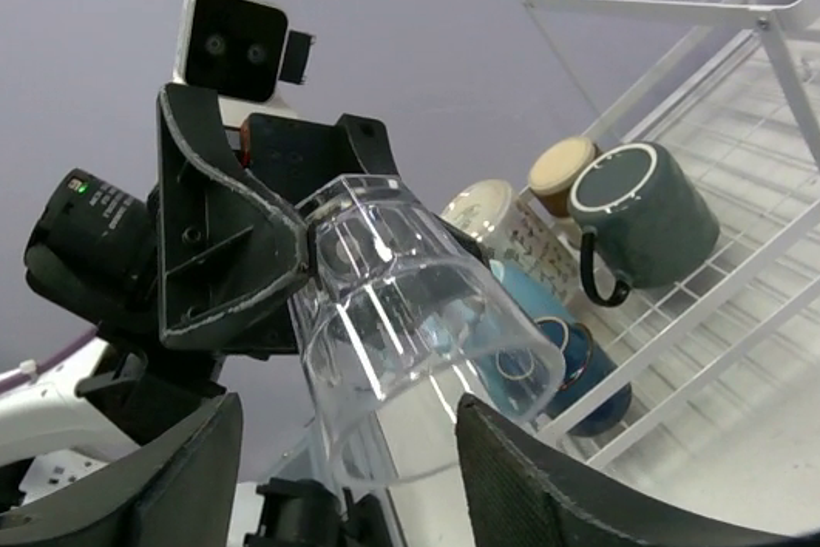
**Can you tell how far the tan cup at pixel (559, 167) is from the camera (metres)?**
Roughly 0.536m.

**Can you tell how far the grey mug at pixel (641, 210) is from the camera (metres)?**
Roughly 0.445m.

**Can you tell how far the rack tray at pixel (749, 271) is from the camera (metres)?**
Roughly 0.370m.

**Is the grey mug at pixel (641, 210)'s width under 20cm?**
yes

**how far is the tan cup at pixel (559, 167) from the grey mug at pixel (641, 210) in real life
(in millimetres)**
I get 110mm.

